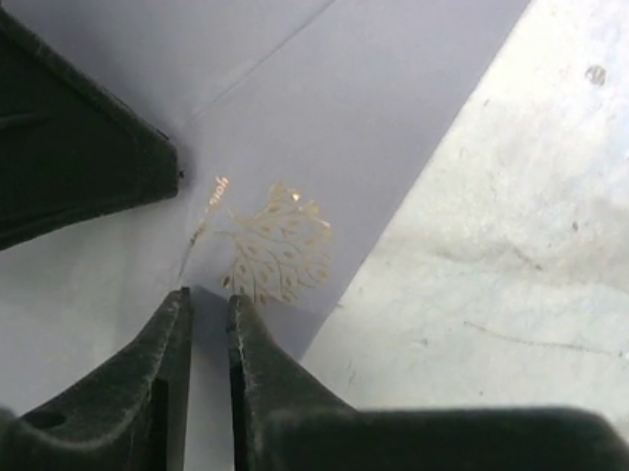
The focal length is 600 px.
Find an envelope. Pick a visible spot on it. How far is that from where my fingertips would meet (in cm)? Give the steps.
Where the fingertips would meet: pixel (213, 309), depth ≈ 14.9 cm
Envelope: pixel (302, 19), depth ≈ 14.3 cm
Forward = object depth − fingertip depth = 14.3 − 14.9 = -0.6 cm
Right of the fingertips ≈ 2.1 cm
Down from the fingertips ≈ -7.0 cm
Distance = √(forward² + right² + down²) = √((-0.6)² + 2.1² + (-7.0)²) = 7.3 cm
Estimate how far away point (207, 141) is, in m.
0.148
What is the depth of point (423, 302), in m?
0.149
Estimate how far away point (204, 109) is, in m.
0.148
